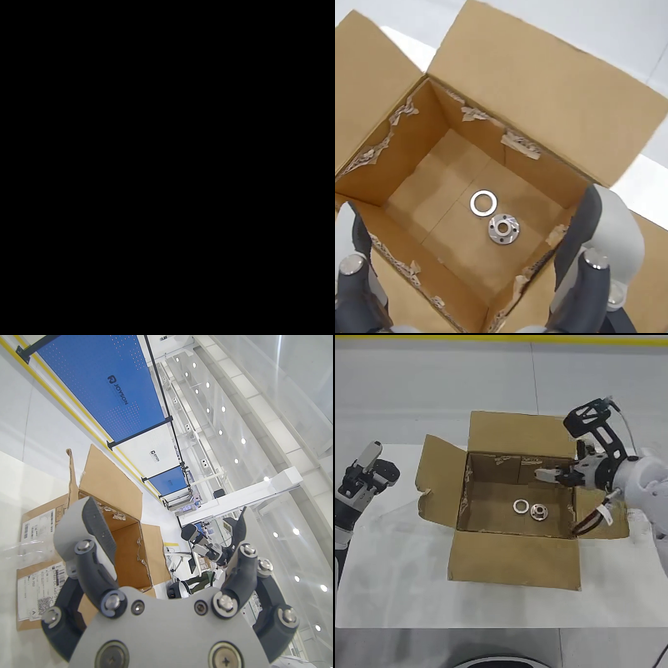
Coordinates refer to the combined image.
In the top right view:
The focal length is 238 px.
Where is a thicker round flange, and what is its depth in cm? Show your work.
Position in the image: (502, 229)
Opposite edges: (488, 229), (519, 229)
Apparent span = 519 − 488 = 31 px
Physical span ≈ 5.6 cm
Depth = focal length × physical span / apparent span = 238 × 5.6 / 31 = 43.0 cm
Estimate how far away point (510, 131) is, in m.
0.32
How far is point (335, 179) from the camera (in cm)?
33.9
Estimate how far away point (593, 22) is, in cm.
129.7
